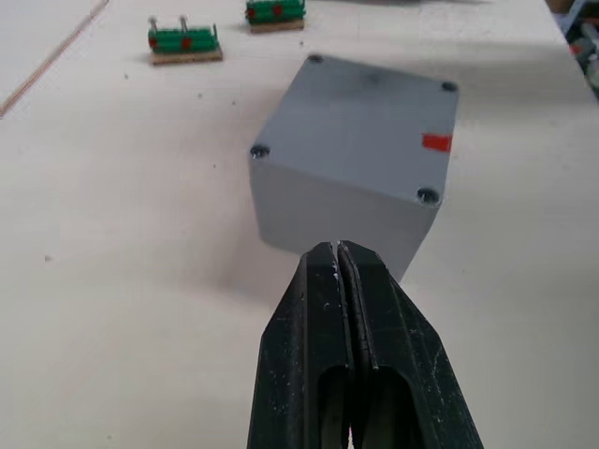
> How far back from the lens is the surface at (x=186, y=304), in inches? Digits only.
6.1
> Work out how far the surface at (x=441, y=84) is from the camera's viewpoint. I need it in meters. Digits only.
0.164
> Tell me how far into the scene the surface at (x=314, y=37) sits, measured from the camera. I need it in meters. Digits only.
0.283
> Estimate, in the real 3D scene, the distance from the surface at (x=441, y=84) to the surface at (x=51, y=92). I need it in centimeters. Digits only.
24.1
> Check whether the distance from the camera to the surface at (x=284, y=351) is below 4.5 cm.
No
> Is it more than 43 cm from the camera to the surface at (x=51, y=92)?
No
